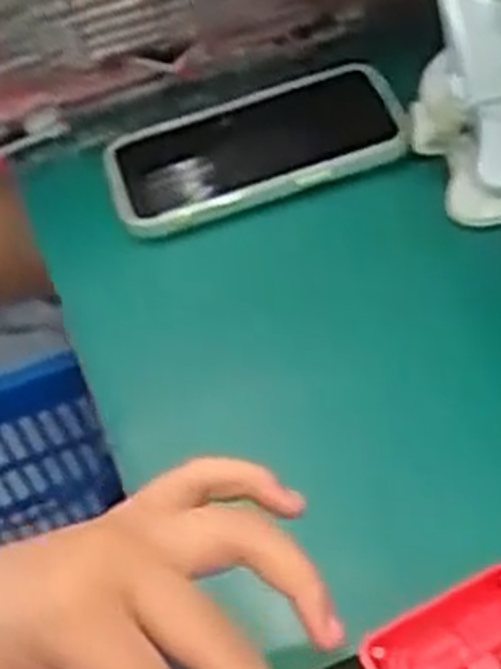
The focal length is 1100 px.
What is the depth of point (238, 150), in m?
0.549
